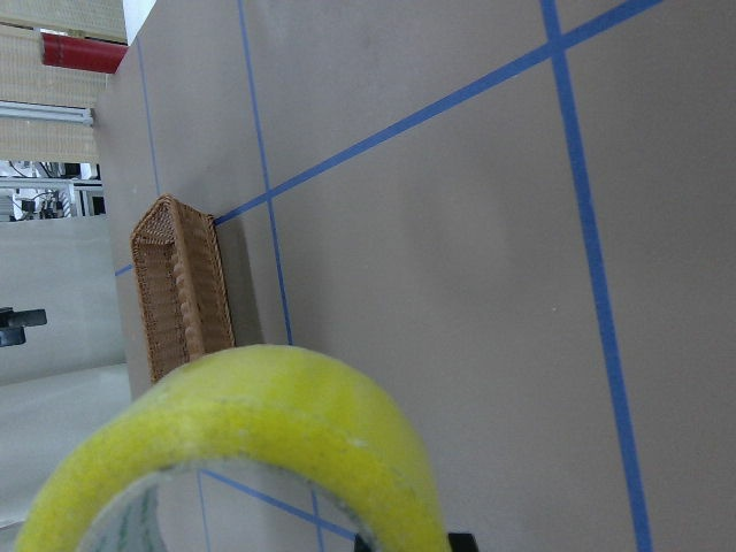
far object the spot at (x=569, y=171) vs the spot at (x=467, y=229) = spot at (x=467, y=229)
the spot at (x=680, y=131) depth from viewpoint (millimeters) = 285
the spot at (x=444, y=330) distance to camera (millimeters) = 433
